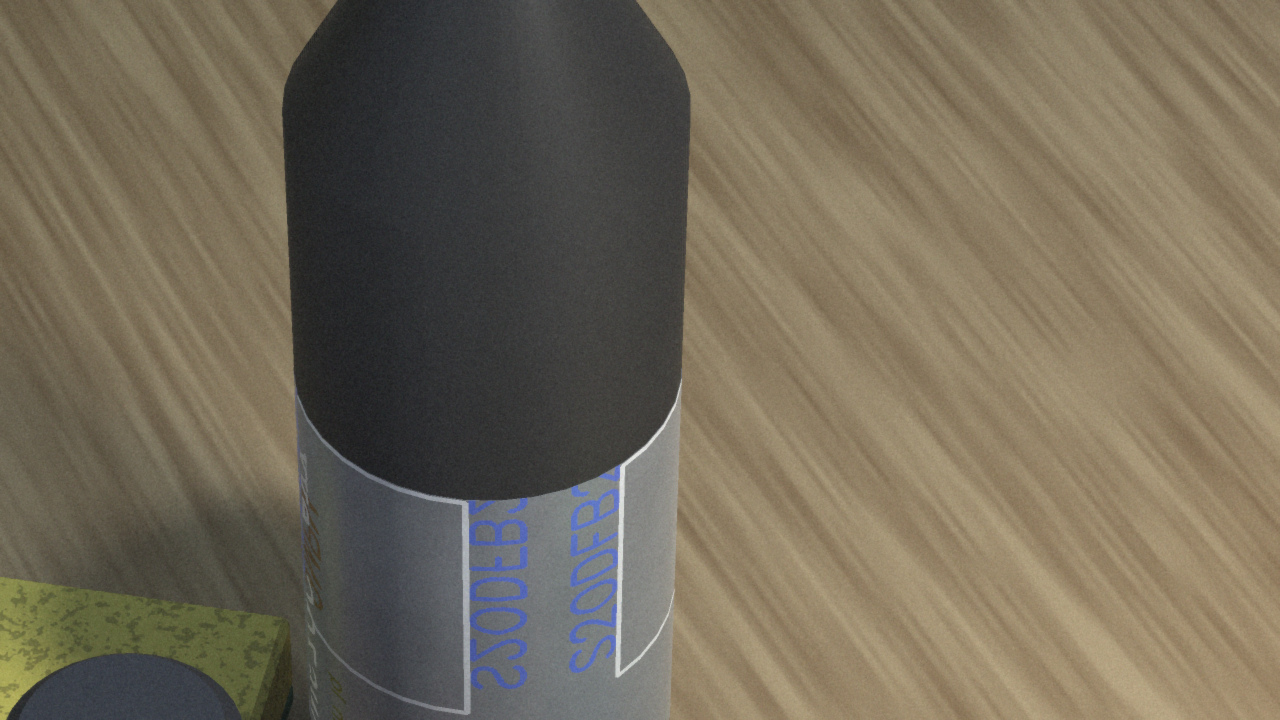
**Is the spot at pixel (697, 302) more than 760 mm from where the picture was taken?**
yes

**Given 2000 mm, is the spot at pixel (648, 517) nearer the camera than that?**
yes

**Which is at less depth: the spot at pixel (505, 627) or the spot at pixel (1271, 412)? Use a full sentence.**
Comparing the spot at pixel (505, 627) and the spot at pixel (1271, 412), the smaller distance from the camera belongs to the spot at pixel (505, 627).

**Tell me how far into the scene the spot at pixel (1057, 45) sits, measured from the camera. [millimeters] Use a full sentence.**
The spot at pixel (1057, 45) has a depth from the camera of 1367 mm.

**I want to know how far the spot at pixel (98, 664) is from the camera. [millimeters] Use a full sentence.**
From where the picture was taken, the spot at pixel (98, 664) is about 1001 mm away.

